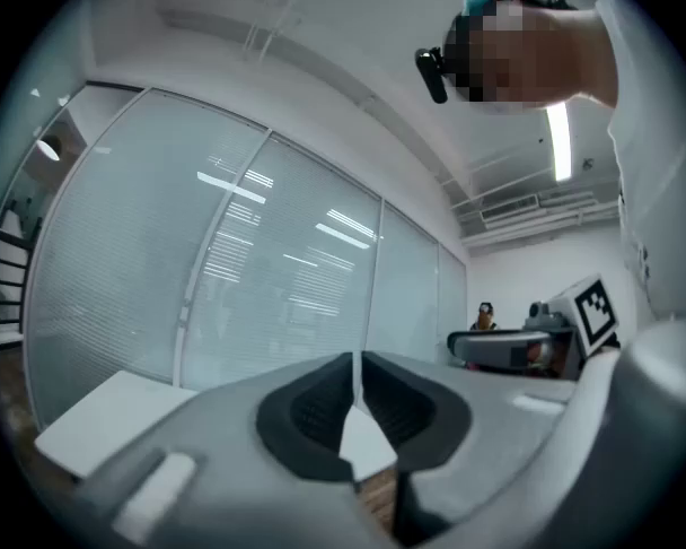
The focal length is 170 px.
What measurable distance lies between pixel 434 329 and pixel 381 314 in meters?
0.991

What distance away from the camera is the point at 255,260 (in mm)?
909

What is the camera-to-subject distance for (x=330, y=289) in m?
1.162

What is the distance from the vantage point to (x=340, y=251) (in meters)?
1.244

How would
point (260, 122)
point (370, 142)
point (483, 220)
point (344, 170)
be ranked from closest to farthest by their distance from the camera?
point (260, 122), point (344, 170), point (370, 142), point (483, 220)

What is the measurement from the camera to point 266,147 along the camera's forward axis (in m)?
0.984

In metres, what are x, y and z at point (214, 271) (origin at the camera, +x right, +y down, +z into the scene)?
(-0.672, -0.012, 0.778)

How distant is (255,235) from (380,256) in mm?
1012

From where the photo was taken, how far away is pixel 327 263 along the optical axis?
1.175 metres

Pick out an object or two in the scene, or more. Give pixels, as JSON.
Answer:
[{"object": "table", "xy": [107, 416]}]

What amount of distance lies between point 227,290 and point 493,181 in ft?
11.426

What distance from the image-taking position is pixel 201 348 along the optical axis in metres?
0.690

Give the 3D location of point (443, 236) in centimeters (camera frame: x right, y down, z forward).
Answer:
(151.0, -56.3, 228.7)

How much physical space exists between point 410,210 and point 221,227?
184.7cm

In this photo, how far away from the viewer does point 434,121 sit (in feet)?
4.784

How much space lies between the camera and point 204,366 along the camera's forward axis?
2.238 ft

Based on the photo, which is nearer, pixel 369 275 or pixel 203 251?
pixel 203 251

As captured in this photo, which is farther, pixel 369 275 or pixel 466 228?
pixel 466 228
